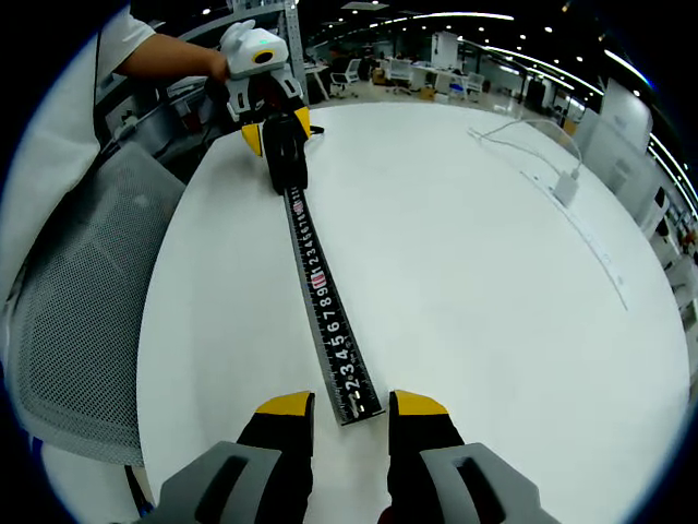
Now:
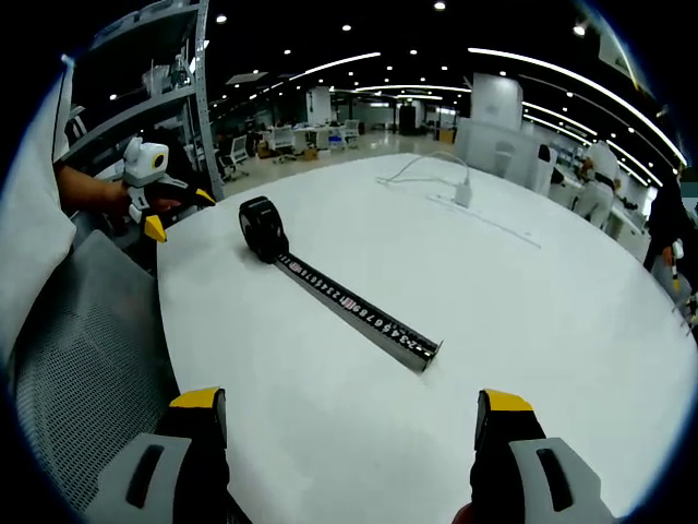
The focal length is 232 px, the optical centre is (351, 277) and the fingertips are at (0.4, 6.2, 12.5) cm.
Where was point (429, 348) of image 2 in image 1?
[367, 402]
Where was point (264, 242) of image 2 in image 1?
[278, 167]
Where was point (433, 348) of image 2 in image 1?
[372, 406]
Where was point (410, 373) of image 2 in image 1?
[333, 422]
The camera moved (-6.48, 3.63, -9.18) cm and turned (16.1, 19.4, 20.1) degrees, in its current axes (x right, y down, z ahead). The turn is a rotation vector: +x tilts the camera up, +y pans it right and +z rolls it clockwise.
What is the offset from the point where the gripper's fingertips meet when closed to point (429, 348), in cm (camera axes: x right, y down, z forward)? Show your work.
Match in image 1: (367, 402)
Lens distortion: large, but it mostly cancels out here
Corrected for the turn = (367, 402) rotated by (-16.1, -19.4, -20.1) degrees = (349, 501)
Disparity in y = 501 - 348 = 153 px
Pixels from centre = 501 - 277 = 224 px
Depth = (focal length * move down - pixels from centre * move ahead) / disparity = (232 * 3.63 - 224 * (-9.18)) / 153 = (842.16 - (-2056.32)) / 153 = 2898.48 / 153 = 18.9 cm
Right of the camera ≈ 6.8 cm
Down from the camera ≈ 6.2 cm
From the fingertips = (right, down, depth) - fingertips = (6.8, 6.2, 18.9) - (0.4, 6.2, 12.5) = (6.4, 0.0, 6.4) cm
Is that point where the fingertips would close? no
